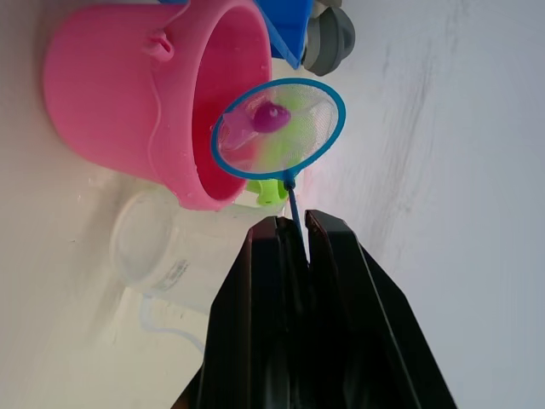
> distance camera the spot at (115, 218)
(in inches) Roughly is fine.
9 inches
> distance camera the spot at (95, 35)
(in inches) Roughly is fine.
6 inches
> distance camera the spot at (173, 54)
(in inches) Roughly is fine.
5 inches
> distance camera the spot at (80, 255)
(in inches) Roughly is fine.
8 inches
